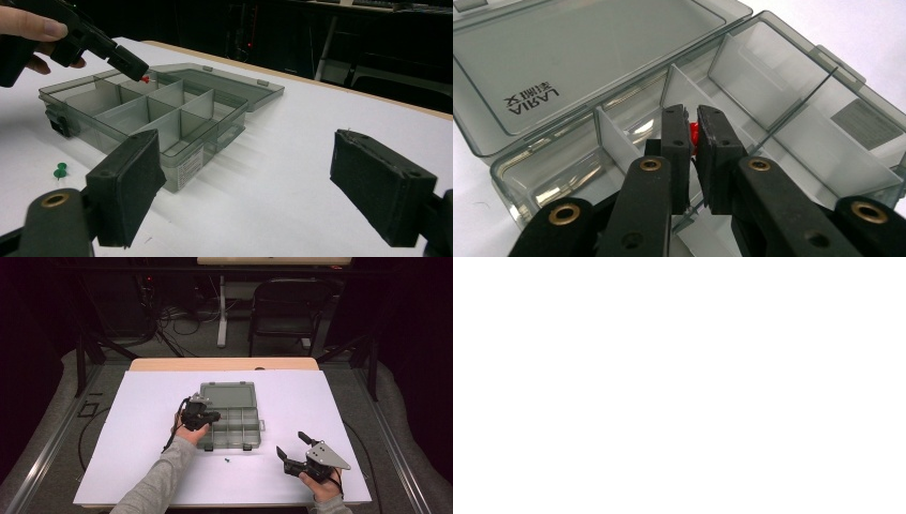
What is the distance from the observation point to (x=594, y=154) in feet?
0.482

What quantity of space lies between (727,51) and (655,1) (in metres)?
0.095

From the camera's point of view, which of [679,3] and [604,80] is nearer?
[604,80]

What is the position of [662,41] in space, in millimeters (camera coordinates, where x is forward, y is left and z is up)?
(197, 13, 68)

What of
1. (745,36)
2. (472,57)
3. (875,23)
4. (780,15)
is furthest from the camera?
(875,23)

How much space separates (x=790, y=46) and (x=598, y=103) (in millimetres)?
141

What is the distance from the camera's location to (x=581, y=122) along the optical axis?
0.123 meters

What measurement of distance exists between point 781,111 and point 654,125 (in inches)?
3.26

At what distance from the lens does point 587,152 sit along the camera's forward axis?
146 millimetres

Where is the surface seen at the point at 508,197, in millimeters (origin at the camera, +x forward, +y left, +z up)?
(93, 64, -26)

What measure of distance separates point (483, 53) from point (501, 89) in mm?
35

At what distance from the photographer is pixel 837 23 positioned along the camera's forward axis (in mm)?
277

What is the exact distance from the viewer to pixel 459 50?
157 mm

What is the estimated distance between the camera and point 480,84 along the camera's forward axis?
14.6 centimetres

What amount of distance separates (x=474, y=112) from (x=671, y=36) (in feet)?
0.459

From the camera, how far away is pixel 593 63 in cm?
17.4

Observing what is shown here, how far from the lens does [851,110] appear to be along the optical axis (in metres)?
0.179

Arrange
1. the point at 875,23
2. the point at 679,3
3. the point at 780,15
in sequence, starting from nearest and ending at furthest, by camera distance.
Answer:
1. the point at 679,3
2. the point at 780,15
3. the point at 875,23

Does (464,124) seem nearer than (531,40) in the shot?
Yes

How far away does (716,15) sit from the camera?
8.23 inches

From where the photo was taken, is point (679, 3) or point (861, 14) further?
point (861, 14)

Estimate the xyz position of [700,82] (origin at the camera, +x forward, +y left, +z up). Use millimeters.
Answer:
(192, -15, 35)
